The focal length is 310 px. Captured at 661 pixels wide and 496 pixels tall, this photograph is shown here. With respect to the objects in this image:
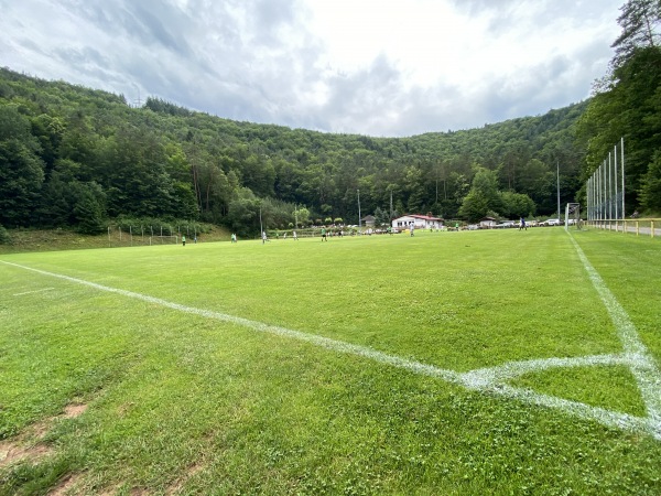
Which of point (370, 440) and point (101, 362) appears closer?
point (370, 440)

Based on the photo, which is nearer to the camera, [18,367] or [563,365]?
[563,365]

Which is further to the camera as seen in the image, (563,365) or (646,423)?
(563,365)

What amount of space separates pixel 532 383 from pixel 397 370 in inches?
43.0

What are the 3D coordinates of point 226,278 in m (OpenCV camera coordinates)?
(-2.97, 0.86, 8.76)

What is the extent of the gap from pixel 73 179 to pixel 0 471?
219 feet

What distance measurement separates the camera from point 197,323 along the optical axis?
472cm

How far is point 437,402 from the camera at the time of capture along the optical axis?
2330mm

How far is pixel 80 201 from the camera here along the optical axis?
46781 millimetres

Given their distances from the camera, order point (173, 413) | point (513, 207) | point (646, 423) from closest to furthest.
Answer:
point (646, 423) → point (173, 413) → point (513, 207)

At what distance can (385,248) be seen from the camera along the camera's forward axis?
665 inches

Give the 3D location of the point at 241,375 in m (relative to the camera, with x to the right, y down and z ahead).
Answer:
(-0.86, 1.24, 2.99)

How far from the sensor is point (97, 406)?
2.68 m

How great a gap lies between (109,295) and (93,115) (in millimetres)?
87228

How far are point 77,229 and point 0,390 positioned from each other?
54947mm

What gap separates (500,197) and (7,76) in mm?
120550

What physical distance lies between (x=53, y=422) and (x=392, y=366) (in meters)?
2.91

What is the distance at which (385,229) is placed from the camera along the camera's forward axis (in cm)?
6706

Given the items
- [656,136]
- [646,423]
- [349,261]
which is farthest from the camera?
[656,136]

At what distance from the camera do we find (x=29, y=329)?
194 inches

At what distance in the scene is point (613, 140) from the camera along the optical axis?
101ft

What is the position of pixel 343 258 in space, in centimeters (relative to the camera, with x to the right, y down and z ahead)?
(52, 43, 1256)

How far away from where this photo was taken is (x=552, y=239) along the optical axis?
57.5 ft
